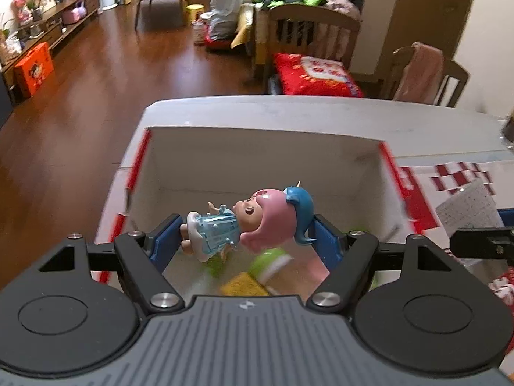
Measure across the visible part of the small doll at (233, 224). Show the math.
Real size ≈ 6.7 cm
Opposite edges: (181, 233), (313, 212)
Size in the image = √((313 − 181)² + (233 − 212)²) = 134 px
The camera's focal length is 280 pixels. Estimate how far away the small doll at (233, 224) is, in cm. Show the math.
Distance = focal length × real size ÷ size in the image = 280 × 6.7 ÷ 134 = 14.0 cm
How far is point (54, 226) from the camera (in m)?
1.03
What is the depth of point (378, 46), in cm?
202.9
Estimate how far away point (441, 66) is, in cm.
90.2
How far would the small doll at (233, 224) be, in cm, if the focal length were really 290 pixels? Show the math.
Distance = focal length × real size ÷ size in the image = 290 × 6.7 ÷ 134 = 14.5 cm
